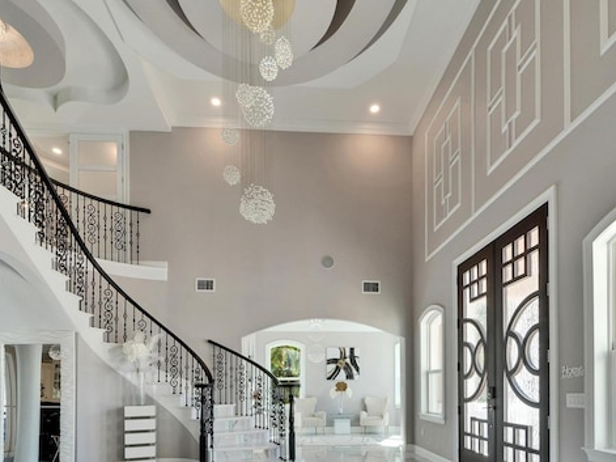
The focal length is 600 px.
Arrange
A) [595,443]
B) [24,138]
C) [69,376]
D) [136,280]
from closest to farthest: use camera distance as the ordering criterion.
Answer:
1. [595,443]
2. [24,138]
3. [69,376]
4. [136,280]

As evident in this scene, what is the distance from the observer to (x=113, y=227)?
34.8ft

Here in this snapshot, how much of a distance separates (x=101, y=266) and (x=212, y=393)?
8.79 ft

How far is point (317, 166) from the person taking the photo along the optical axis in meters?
11.2

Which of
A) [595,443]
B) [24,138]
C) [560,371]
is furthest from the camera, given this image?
[24,138]

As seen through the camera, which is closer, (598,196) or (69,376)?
(598,196)

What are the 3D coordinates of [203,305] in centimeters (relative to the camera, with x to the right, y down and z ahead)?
(-184, 131, 1071)

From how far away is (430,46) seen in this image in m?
8.41

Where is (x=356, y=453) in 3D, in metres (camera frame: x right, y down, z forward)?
(0.83, 3.81, 10.44)

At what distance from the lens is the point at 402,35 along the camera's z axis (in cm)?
788

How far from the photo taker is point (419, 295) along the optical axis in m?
10.6

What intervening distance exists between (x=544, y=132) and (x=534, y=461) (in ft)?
9.77

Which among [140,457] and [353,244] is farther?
[353,244]

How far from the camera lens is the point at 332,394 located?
15913mm

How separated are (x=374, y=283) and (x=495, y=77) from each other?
5267 millimetres

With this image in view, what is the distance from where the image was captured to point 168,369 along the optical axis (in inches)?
391

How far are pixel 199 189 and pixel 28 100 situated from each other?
3.19 m

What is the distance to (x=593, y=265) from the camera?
4.24 metres

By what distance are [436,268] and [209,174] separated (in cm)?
443

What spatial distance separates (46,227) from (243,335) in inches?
162

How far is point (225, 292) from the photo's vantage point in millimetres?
10815

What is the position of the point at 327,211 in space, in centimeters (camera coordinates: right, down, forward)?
(36, -36, 1111)

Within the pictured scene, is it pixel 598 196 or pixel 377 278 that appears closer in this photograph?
pixel 598 196
